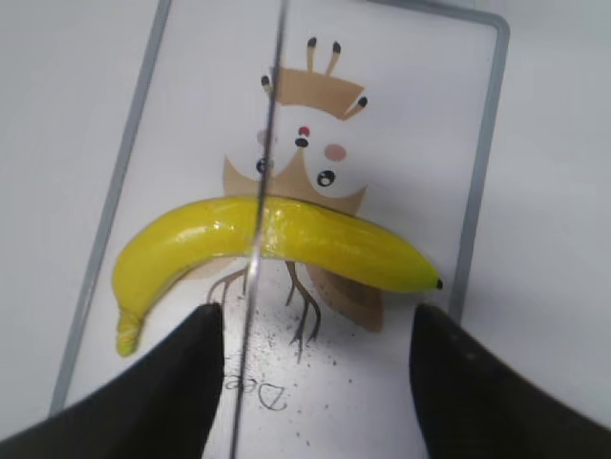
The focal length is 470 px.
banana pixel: <334, 244>
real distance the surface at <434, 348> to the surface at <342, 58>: 0.230m
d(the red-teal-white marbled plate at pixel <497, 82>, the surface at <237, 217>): red-teal-white marbled plate not visible
